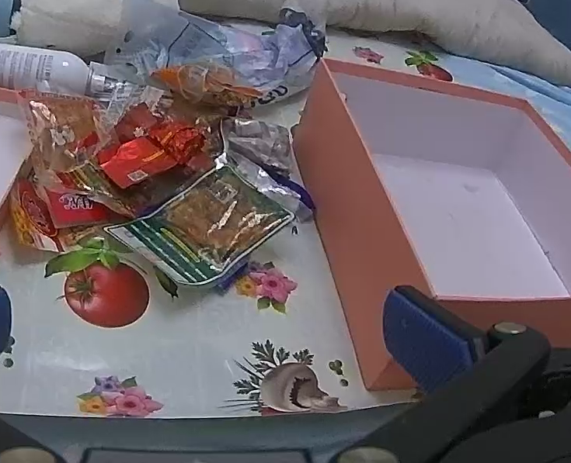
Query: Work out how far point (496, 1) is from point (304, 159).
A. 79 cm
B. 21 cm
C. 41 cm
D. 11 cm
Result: A. 79 cm
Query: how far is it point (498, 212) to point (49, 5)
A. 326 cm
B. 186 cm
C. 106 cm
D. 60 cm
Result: D. 60 cm
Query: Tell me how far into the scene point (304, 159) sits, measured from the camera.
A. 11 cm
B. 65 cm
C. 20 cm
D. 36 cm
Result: B. 65 cm
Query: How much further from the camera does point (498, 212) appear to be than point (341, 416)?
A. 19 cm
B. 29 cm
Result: B. 29 cm
